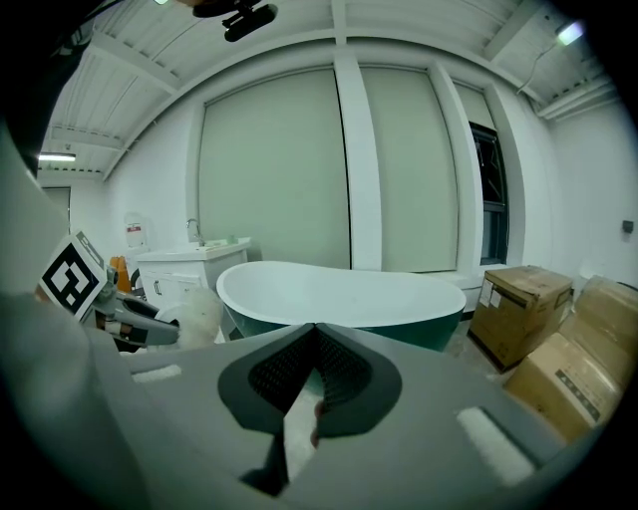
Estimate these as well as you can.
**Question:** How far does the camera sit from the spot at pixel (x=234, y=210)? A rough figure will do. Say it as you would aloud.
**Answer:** one thousand two hundred sixty-one millimetres

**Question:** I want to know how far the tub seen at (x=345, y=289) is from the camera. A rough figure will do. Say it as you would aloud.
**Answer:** nine hundred eighty-four millimetres

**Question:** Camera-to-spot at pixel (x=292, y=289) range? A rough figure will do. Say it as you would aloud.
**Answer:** nine hundred eighty-nine millimetres

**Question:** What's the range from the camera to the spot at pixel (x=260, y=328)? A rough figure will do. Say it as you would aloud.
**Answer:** four hundred twenty-four millimetres

